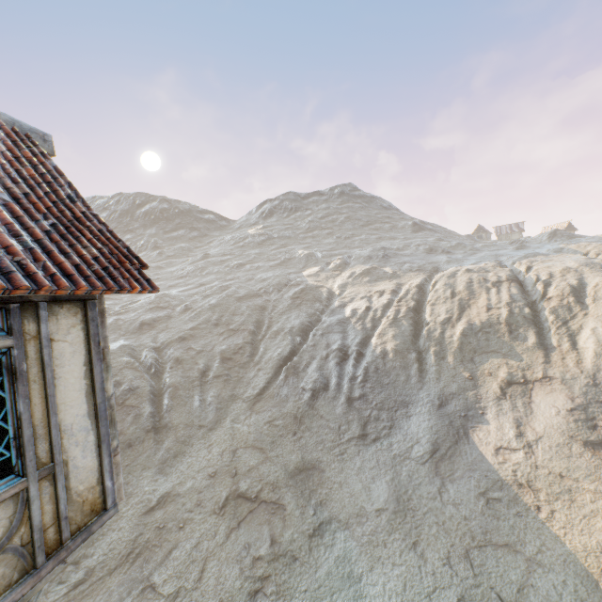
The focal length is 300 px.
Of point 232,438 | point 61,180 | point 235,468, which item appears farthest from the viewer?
point 232,438

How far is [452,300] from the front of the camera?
30391 millimetres

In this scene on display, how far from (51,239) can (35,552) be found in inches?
134

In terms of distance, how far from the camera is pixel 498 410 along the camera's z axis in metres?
18.7

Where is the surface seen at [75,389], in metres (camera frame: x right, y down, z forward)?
(-2.76, 1.09, 3.68)

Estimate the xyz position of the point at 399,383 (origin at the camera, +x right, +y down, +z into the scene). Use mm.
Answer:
(7399, 6195, 22656)

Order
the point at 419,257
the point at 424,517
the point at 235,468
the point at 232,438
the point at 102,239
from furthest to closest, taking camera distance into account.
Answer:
the point at 419,257, the point at 232,438, the point at 235,468, the point at 424,517, the point at 102,239

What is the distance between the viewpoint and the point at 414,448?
17734mm

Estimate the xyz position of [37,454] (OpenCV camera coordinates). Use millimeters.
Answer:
(-2809, 1638, 3205)

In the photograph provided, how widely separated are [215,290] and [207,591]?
36.1 m

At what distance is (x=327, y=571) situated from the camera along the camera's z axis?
41.4 feet

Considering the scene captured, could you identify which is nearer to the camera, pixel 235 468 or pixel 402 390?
pixel 235 468

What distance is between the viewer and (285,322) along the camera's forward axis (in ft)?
111

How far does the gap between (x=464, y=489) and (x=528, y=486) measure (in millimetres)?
2847

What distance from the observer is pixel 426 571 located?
12086 millimetres

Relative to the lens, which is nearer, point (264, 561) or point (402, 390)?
point (264, 561)

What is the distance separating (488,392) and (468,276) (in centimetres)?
1755

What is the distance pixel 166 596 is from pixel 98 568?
4043 millimetres

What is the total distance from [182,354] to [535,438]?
2757 cm

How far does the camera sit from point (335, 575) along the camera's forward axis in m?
12.5

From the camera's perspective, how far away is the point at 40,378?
3307 millimetres

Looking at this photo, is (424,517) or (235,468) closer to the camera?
(424,517)

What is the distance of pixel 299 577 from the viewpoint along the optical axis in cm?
1242
